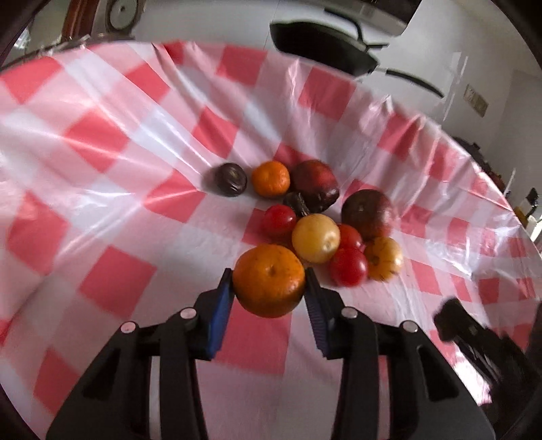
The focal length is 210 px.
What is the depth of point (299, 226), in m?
0.18
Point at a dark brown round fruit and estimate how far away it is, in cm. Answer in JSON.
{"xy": [368, 210], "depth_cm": 20.4}
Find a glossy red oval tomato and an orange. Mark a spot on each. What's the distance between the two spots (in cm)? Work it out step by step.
Glossy red oval tomato: at (349, 269), depth ~ 17.2 cm
Orange: at (268, 274), depth ~ 10.6 cm
Offset in the image plane ~ 7.1 cm
Depth offset = 17.2 - 10.6 = 6.6 cm
Distance = sqrt(offset in the image plane**2 + depth offset**2) = sqrt(7.1**2 + 6.6**2) = 9.7 cm
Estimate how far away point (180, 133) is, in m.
0.20
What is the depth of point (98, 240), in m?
0.14
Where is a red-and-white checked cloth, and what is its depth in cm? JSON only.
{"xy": [115, 229], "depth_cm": 15.7}
